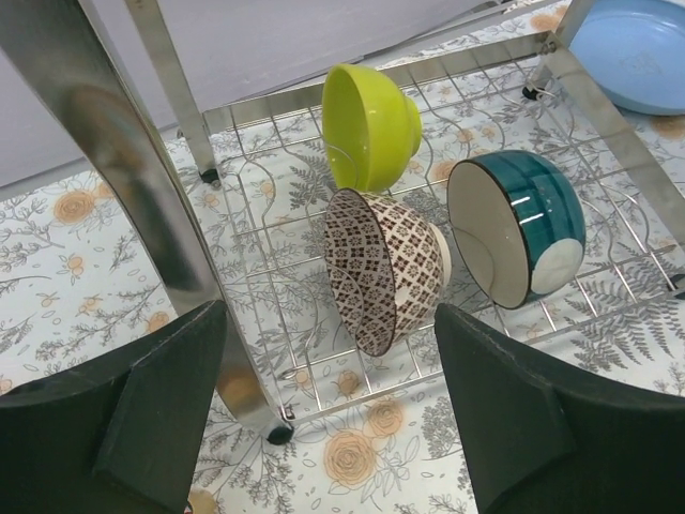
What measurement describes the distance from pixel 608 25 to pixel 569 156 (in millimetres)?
218

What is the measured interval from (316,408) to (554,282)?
200 mm

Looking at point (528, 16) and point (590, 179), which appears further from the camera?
point (528, 16)

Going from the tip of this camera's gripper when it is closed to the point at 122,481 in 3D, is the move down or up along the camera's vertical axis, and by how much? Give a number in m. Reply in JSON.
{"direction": "down", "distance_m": 0.024}

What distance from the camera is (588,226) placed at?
41.0 centimetres

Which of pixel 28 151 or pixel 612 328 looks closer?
pixel 612 328

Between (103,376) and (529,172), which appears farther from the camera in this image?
(529,172)

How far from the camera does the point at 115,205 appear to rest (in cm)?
42.0

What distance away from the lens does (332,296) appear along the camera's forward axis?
376 millimetres

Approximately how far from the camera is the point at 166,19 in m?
0.404

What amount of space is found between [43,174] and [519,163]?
0.475 m

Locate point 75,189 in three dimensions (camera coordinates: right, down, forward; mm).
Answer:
(-267, -74, 429)

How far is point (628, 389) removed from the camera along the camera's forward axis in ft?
0.248

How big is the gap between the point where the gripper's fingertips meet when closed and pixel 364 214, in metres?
0.131

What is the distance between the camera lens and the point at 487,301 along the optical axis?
37.4 centimetres

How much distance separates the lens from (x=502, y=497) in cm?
9.1

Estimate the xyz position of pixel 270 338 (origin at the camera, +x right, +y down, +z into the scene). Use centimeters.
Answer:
(-5.5, 6.7, 36.0)

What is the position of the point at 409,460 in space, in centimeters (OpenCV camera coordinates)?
(5.7, 15.2, 31.8)

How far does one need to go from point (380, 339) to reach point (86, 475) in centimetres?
22.2

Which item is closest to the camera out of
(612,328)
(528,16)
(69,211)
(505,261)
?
(505,261)

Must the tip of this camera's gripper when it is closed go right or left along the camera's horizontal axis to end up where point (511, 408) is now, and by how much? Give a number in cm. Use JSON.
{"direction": "right", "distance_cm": 3.8}

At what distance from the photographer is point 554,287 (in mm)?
275

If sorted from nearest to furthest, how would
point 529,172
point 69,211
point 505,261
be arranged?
point 529,172, point 505,261, point 69,211

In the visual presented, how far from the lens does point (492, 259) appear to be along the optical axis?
307 millimetres

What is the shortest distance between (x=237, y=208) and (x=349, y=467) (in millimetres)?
256

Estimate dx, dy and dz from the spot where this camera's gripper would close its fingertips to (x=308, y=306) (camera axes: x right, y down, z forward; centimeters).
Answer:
(-2.1, 2.3, 22.3)

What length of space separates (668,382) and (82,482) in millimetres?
426
